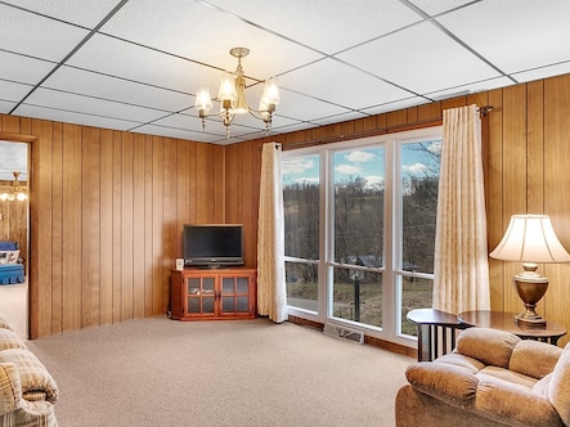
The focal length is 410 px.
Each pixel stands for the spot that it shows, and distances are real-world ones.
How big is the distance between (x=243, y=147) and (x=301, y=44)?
328cm

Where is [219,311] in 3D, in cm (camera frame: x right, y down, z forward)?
(-85, 125, 517)

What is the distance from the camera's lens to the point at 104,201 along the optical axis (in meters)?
4.73

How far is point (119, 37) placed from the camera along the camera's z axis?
229cm

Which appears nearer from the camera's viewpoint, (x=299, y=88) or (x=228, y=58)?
(x=228, y=58)

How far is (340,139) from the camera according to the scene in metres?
4.65

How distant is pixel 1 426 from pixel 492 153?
380 cm

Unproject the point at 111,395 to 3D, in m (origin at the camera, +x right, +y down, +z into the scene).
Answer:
(-1.29, 1.35, 2.93)

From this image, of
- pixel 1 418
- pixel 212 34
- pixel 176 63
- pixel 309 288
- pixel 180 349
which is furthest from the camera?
pixel 309 288

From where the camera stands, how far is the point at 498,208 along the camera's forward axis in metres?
3.55

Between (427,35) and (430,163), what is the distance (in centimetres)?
196

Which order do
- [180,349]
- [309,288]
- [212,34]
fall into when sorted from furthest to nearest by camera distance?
[309,288], [180,349], [212,34]

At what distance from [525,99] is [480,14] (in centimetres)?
148

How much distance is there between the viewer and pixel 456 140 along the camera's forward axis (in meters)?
3.62

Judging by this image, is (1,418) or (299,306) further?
(299,306)

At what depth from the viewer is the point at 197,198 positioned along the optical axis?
575 cm

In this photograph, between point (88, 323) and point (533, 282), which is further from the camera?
point (88, 323)

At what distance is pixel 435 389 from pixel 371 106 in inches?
107

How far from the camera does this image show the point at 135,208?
5033mm

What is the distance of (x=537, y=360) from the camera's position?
2.35 m

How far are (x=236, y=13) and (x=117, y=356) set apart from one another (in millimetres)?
3173

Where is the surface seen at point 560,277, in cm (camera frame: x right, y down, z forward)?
(202, 47, 324)

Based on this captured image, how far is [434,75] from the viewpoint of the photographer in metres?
3.12
